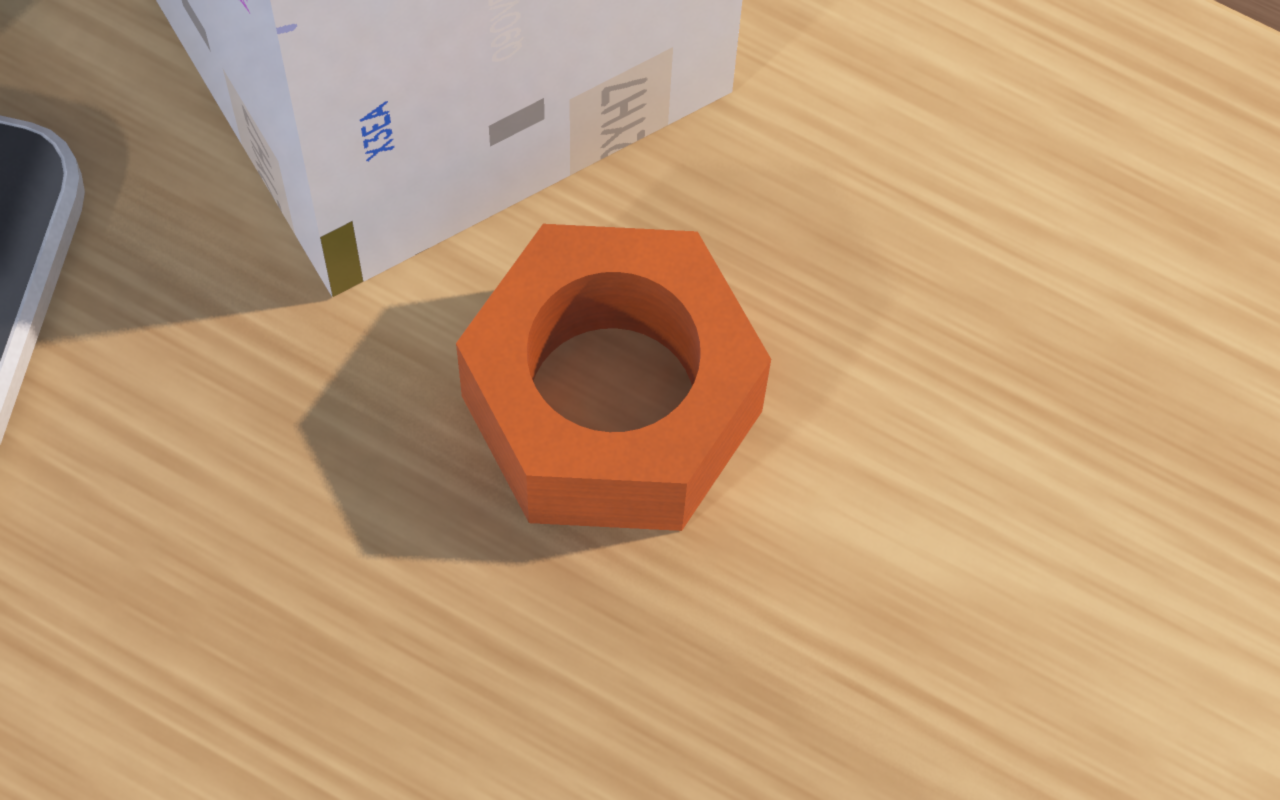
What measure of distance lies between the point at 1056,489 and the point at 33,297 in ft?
0.50

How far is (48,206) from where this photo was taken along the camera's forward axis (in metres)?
0.40

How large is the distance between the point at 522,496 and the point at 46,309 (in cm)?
7.8

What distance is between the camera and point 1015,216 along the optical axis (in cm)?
41.1

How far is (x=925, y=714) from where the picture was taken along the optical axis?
381 mm

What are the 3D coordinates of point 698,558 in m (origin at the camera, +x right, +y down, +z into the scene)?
(0.008, 0.023, 0.389)

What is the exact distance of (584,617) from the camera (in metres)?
0.39

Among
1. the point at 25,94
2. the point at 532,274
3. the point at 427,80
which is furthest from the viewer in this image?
the point at 25,94

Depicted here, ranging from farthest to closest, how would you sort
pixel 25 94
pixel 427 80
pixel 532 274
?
pixel 25 94
pixel 532 274
pixel 427 80

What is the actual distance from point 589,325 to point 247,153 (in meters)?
0.06

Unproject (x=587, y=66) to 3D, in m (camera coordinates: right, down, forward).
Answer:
(-0.007, -0.047, 0.382)

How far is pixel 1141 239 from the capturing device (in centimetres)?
41.0

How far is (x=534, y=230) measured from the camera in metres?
0.41

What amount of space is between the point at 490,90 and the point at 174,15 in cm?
6.4

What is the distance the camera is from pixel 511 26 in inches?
14.15

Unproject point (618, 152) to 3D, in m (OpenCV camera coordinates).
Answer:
(-0.003, -0.038, 0.413)

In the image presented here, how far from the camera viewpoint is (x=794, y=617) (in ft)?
1.27

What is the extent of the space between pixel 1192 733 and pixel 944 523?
46 millimetres

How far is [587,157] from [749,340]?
4.7 centimetres

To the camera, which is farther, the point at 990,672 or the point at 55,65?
the point at 55,65

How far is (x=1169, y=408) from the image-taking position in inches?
15.72

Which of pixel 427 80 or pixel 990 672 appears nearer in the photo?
pixel 427 80
